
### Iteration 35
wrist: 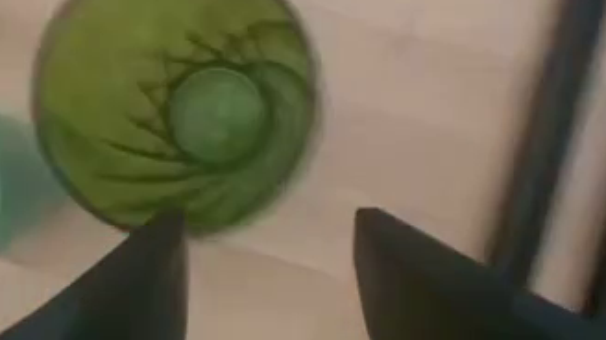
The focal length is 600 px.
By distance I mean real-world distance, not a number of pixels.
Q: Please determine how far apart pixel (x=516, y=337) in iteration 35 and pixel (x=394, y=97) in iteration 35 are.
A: roughly 27.9 centimeters

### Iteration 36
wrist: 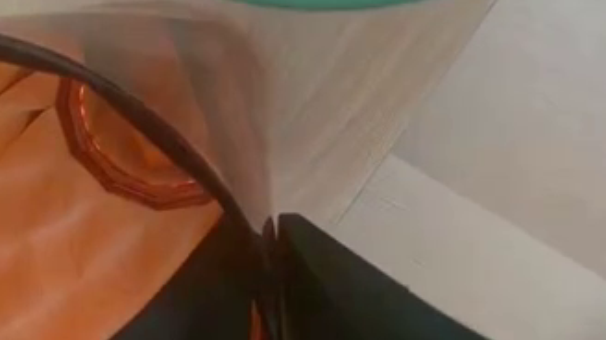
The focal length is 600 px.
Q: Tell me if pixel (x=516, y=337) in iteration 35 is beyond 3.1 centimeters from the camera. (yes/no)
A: yes
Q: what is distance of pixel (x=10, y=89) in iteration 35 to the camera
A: roughly 32.4 centimeters
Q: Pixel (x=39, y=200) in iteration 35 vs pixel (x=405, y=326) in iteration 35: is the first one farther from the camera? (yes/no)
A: yes
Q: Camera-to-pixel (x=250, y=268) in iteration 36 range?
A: roughly 8.6 centimeters
